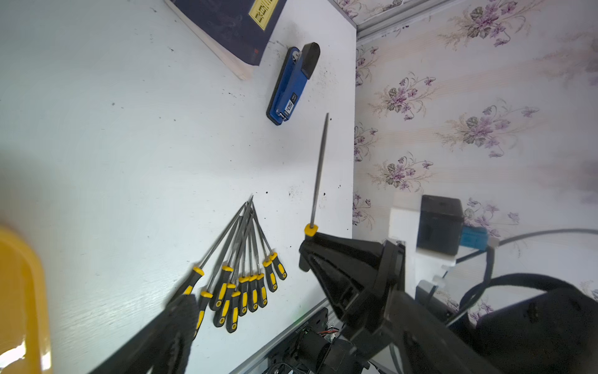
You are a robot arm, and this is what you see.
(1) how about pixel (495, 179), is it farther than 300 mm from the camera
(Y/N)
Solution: Y
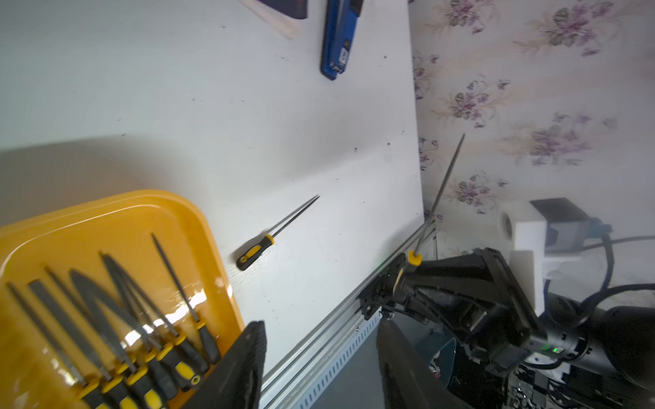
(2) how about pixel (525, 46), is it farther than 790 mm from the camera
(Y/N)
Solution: N
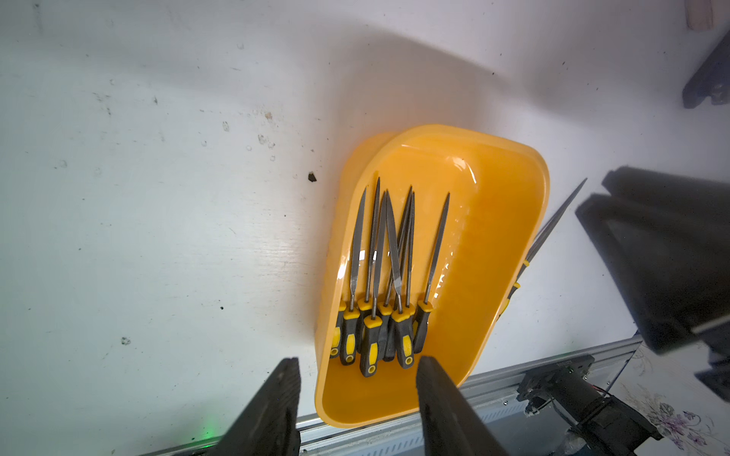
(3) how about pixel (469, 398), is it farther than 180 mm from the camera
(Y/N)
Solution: Y
